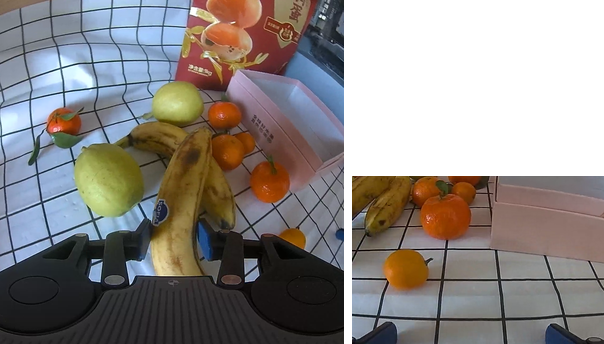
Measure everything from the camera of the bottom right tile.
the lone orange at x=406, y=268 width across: 4 cm
